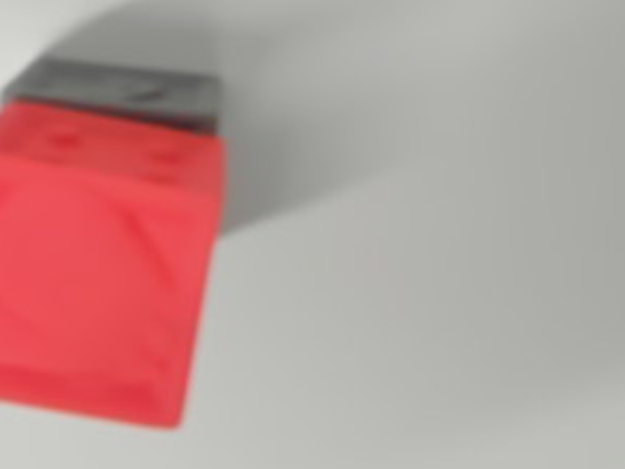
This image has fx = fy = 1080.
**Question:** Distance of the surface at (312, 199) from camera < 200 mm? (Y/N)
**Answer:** N

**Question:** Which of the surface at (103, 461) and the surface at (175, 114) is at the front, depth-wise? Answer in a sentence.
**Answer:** The surface at (175, 114) is nearer.

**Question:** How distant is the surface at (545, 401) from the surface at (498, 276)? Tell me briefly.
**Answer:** About 45 mm.

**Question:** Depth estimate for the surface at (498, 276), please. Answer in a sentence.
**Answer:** It's roughly 338 mm from the lens.

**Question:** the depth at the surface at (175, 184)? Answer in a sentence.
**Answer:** It's roughly 221 mm from the lens.

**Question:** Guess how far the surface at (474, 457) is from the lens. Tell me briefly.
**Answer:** Roughly 356 mm.

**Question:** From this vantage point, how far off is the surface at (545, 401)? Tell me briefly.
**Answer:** Estimated at 352 mm.

